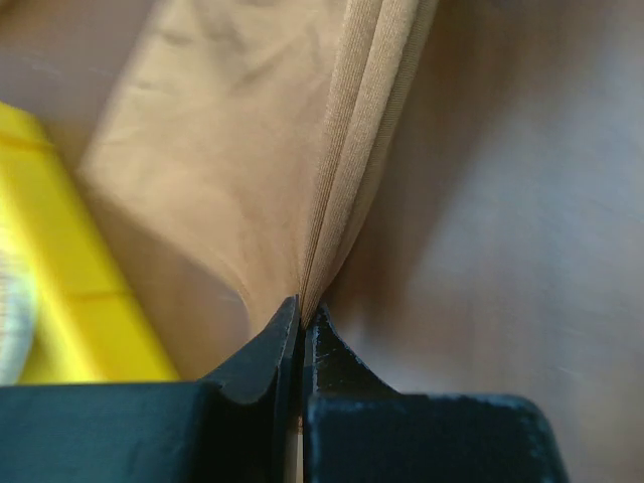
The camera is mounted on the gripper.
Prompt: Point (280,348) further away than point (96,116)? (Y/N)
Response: N

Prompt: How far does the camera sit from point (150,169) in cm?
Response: 24.9 cm

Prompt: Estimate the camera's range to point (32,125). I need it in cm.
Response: 27.8 cm

